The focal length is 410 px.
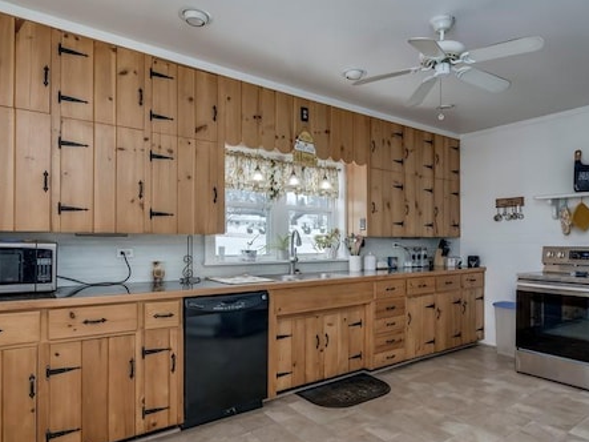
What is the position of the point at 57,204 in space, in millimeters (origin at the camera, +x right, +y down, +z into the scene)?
(-1480, -100, 2603)

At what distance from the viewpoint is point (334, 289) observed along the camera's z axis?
11.6ft

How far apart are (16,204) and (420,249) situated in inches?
167

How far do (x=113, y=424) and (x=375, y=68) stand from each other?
317 centimetres

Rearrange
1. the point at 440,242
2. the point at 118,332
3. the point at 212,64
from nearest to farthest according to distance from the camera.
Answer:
the point at 118,332
the point at 212,64
the point at 440,242

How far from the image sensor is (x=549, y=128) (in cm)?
444

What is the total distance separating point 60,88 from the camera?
2646mm

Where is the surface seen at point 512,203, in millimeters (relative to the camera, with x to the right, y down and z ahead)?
(2565, -206, 4716)

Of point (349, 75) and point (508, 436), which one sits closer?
point (508, 436)

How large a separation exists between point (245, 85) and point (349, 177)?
1588 mm

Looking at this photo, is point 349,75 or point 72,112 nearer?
point 72,112

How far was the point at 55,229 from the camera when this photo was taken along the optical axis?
2.58 meters

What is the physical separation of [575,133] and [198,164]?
387 cm

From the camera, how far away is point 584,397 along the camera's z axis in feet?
10.7

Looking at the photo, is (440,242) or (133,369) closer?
(133,369)

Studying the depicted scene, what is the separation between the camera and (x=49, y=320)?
7.60ft

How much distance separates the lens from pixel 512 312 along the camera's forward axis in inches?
173

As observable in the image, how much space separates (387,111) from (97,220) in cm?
309

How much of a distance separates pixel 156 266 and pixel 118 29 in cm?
168

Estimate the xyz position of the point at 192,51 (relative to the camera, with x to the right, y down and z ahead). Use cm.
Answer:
(-75, -125, 310)

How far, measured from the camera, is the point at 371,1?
244cm

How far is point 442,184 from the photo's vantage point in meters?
5.06

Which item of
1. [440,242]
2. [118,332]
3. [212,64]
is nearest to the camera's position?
[118,332]
